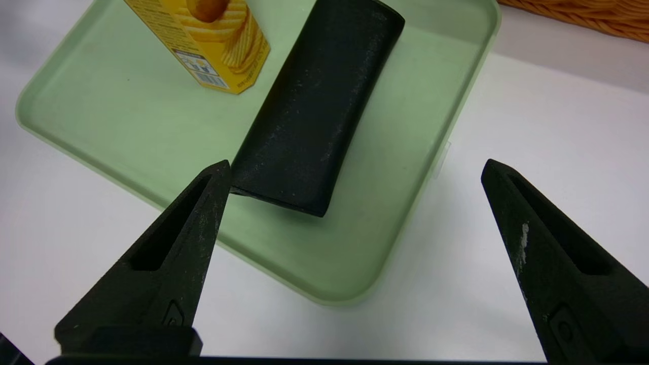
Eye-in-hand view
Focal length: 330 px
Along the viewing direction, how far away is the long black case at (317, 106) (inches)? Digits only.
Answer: 8.7
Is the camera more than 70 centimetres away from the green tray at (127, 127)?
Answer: No
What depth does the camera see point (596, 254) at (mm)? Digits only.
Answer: 76
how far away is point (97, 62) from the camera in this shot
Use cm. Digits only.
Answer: 32.6
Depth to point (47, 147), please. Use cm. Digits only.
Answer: 30.5
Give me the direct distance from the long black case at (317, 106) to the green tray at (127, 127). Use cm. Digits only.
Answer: 18.7
